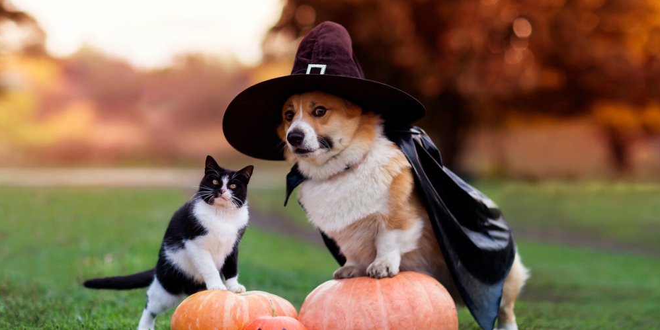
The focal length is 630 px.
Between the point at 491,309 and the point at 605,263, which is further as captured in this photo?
the point at 605,263

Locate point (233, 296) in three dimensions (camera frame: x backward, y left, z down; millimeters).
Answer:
(-3291, 503, 688)

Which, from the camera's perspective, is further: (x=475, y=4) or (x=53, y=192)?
(x=475, y=4)

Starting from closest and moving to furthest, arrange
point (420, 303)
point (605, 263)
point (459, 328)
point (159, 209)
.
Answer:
point (420, 303), point (459, 328), point (605, 263), point (159, 209)

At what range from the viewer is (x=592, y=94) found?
691 inches

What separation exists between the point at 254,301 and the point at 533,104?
16.5 m

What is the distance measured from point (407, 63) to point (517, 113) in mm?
5659

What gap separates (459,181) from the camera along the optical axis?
3.93m

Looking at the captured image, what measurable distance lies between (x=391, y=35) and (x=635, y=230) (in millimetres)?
6443

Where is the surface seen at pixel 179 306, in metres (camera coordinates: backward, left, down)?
(-3.36, 0.80, 0.76)

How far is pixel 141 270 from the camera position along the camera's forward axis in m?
5.95

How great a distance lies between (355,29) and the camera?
1438 centimetres

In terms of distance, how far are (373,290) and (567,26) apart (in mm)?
14241

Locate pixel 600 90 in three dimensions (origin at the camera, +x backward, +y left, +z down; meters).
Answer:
(-17.31, -7.45, -2.04)

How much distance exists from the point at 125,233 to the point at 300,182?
214 inches

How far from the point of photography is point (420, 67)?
14845 millimetres

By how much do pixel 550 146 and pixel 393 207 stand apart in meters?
16.3

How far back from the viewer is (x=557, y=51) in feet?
54.4

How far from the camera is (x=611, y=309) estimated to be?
5.75 m

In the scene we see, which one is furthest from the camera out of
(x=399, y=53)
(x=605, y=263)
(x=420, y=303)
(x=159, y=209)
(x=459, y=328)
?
(x=399, y=53)

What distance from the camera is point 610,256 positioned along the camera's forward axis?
9.36m

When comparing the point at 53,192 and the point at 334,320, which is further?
the point at 53,192

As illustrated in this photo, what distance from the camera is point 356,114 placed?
11.6 ft
